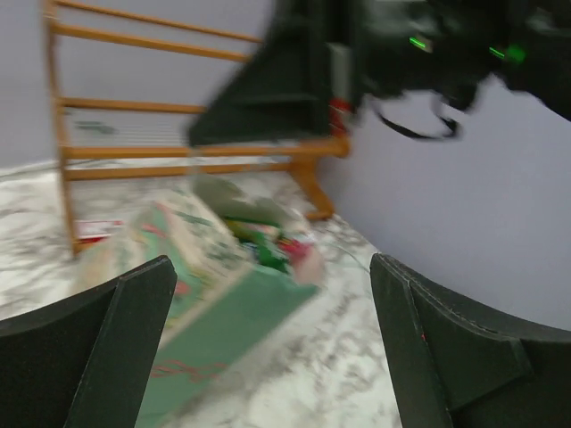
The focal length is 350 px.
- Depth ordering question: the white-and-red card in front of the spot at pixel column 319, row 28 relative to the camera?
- Nope.
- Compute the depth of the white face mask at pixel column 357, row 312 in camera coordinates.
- No white face mask visible.
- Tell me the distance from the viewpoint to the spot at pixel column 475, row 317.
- 7.8 cm.
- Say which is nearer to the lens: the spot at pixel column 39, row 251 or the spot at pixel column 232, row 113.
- The spot at pixel column 232, row 113.
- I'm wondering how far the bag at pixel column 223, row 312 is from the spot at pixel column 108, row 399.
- 18.5 cm.
